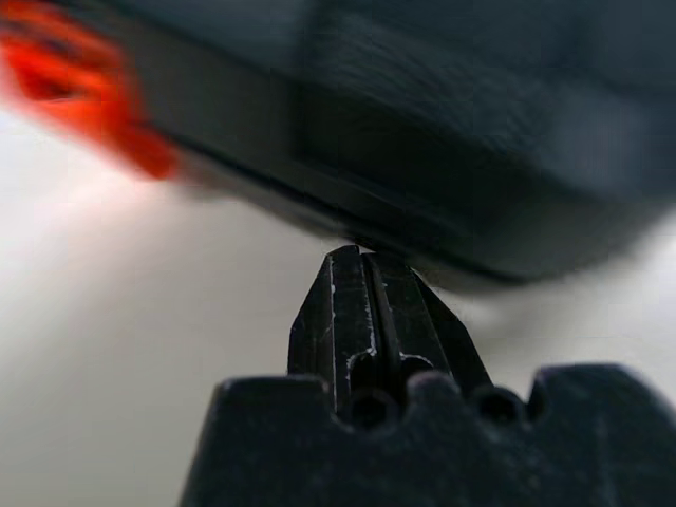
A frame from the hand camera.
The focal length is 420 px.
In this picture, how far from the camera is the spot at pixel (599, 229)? 7 cm
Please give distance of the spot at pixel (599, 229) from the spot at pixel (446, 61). 4 cm
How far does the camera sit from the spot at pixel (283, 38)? 7 cm
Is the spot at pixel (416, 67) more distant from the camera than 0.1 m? No
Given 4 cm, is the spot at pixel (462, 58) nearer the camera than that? No
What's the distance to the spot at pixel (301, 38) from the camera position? 7 cm
